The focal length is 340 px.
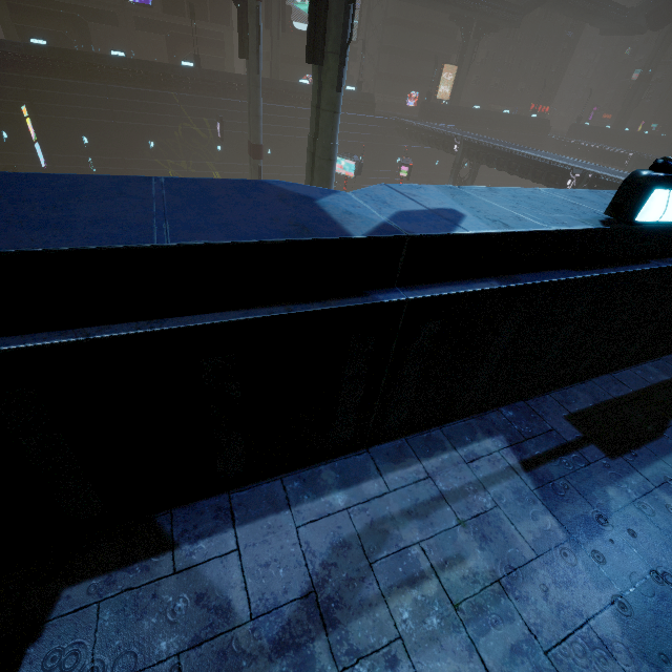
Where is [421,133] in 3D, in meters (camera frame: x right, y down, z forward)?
(9.77, -23.07, 38.34)

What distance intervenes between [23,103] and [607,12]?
70.0m

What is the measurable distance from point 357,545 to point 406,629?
553mm

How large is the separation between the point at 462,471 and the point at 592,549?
107 centimetres

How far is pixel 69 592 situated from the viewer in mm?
2068

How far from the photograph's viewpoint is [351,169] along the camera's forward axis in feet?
101

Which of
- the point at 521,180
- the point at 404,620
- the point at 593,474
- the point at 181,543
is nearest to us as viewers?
the point at 404,620

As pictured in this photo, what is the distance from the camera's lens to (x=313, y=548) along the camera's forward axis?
2428 millimetres

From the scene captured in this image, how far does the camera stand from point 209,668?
1885 mm

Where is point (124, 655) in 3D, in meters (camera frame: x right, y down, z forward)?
(-1.19, 1.79, 1.88)

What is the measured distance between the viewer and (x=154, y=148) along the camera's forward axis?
3475 cm

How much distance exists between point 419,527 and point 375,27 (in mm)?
60678

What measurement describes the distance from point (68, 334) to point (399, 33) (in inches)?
2433

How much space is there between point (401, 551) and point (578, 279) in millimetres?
2607

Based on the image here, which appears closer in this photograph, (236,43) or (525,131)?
(525,131)

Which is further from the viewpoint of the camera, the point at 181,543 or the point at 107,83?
the point at 107,83

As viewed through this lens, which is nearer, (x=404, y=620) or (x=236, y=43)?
(x=404, y=620)

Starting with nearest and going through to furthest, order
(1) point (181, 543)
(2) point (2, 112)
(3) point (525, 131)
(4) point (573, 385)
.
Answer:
(1) point (181, 543)
(4) point (573, 385)
(2) point (2, 112)
(3) point (525, 131)

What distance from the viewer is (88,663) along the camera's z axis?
184 centimetres

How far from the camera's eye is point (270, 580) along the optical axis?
7.37ft

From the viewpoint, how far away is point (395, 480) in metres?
2.93

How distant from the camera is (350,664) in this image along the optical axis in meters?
1.97

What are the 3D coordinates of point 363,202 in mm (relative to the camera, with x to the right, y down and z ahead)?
(207, -996, 2500)
